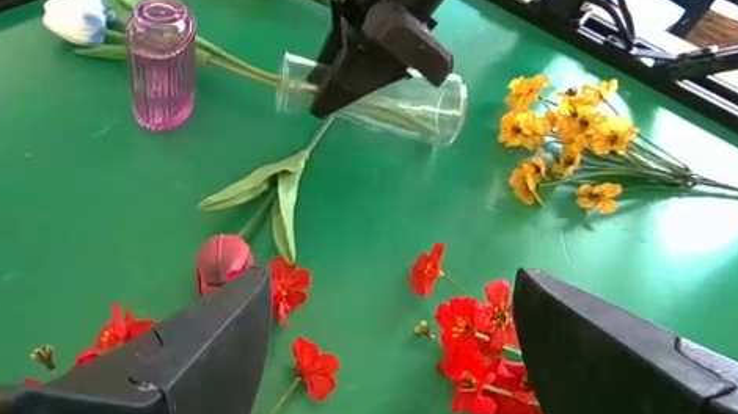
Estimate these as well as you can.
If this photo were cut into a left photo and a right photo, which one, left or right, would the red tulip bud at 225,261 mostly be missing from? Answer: Right
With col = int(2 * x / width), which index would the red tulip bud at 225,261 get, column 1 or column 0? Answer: Column 0
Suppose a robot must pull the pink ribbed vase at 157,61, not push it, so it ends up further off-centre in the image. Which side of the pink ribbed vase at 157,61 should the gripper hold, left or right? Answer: Left
